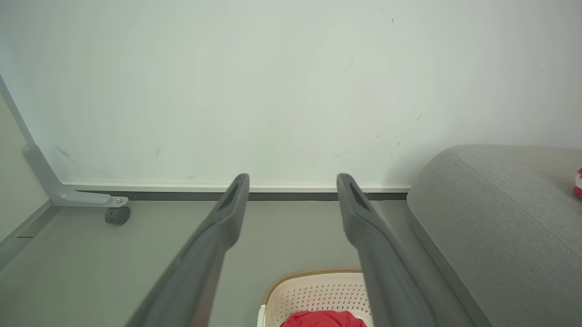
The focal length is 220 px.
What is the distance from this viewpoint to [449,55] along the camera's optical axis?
1.899 ft

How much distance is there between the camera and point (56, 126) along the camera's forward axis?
559 mm

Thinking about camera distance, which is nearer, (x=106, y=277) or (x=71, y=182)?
(x=106, y=277)

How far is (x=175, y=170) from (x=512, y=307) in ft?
2.903

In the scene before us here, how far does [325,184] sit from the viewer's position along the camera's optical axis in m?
0.784

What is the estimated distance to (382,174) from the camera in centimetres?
78.9

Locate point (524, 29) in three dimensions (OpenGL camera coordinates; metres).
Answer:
(0.643, 0.400, -0.554)

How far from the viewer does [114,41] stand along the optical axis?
47.5 centimetres

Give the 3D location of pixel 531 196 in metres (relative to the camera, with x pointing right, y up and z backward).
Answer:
(0.486, -0.047, -0.420)

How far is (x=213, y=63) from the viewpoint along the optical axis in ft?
1.738

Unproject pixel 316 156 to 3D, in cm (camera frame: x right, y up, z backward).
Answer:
(7.8, 5.3, -71.4)

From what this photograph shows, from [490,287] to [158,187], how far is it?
2.974 feet

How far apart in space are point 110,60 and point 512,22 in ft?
3.395

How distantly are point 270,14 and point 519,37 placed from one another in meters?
0.690

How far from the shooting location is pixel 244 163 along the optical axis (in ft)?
2.283

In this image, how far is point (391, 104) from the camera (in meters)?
0.643

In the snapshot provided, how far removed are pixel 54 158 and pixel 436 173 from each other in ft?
3.634

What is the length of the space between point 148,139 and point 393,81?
715mm

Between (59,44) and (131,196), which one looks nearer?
(59,44)

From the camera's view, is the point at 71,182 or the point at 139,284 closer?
the point at 139,284

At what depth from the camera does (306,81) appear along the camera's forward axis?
580 millimetres
